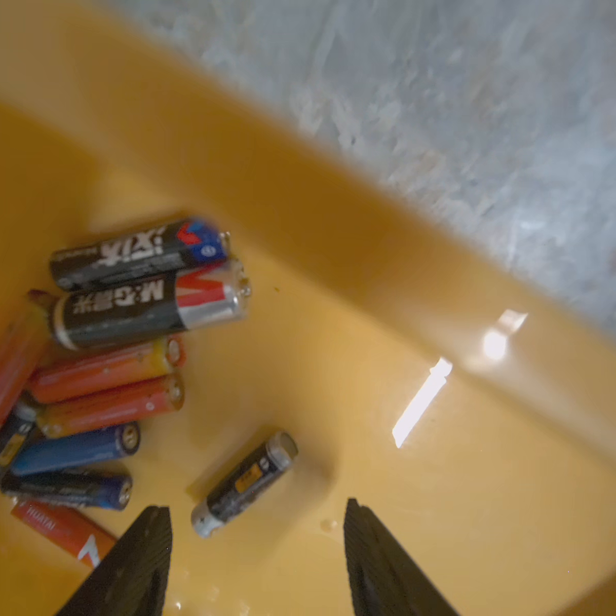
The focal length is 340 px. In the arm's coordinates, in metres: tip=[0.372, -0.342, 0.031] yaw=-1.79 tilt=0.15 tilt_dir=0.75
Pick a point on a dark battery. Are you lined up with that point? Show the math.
Dark battery: at (267, 463)
Where the gripper would land: (264, 490)
Offset right in the picture ≈ 0.001 m
Offset up in the picture ≈ 0.008 m
Picture right, in the arm's axes = (cos(yaw), sin(yaw)) = (cos(-1.79), sin(-1.79)) = (-0.217, -0.976)
Picture up, in the arm's axes = (-sin(yaw), cos(yaw)) = (0.976, -0.217)
Move = offset right × picture right + offset up × picture up = 0.001 × (-0.217, -0.976) + 0.008 × (0.976, -0.217) = (0.008, -0.003) m
Target = tip + move = (0.372, -0.342) + (0.008, -0.003) = (0.380, -0.345) m
Length of the move = √(0.008² + (-0.003)²) = 0.009 m
Lined up (within 0.02 m)? 0.009 < 0.02, so yes
